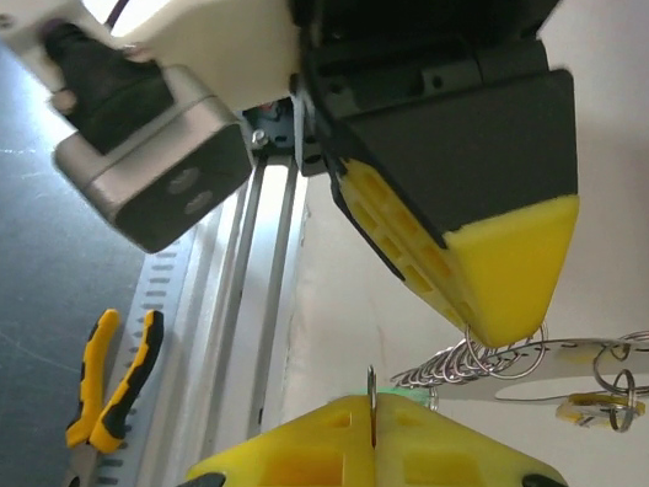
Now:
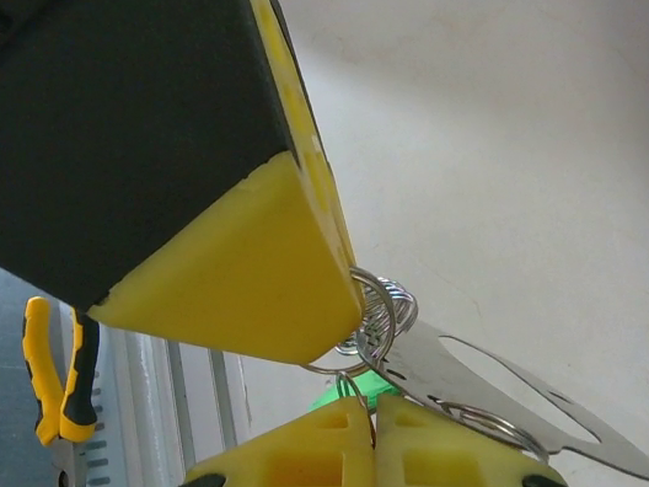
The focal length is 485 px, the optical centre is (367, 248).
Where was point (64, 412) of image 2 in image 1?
[102, 420]
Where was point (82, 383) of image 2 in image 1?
[129, 397]
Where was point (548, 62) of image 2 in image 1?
[599, 251]
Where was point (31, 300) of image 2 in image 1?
[107, 312]
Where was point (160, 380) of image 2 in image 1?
[197, 417]
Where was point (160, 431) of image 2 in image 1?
[180, 465]
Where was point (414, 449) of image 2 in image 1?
on the gripper
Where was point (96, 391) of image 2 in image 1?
[133, 411]
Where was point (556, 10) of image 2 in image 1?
[611, 216]
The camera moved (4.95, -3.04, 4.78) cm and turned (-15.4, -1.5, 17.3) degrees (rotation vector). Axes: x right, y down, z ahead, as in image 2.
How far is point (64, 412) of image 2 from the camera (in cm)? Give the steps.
Same point in image 1: (102, 420)
Lens distortion: small
Without the rotation = (102, 420) rotated by (15.4, 1.5, -17.3) degrees = (176, 345)
Disparity in x = 176 - 64 = 112 px
Pixels from centre = 176 - 367 = -191 px
Depth = (focal length × move right - pixels from centre × move ahead) / disparity = (485 × 4.95 - (-191) × 4.78) / 112 = (2400.75 - (-912.98)) / 112 = 3313.73 / 112 = 29.6 cm
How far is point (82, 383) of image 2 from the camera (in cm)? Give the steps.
Same point in image 1: (129, 397)
Lens distortion: small
Without the rotation = (129, 397) rotated by (15.4, 1.5, -17.3) degrees = (190, 320)
Disparity in x = 190 - 82 = 108 px
Pixels from centre = 190 - 367 = -177 px
Depth = (focal length × move right - pixels from centre × move ahead) / disparity = (485 × 4.95 - (-177) × 4.78) / 108 = (2400.75 - (-846.06)) / 108 = 3246.81 / 108 = 30.1 cm
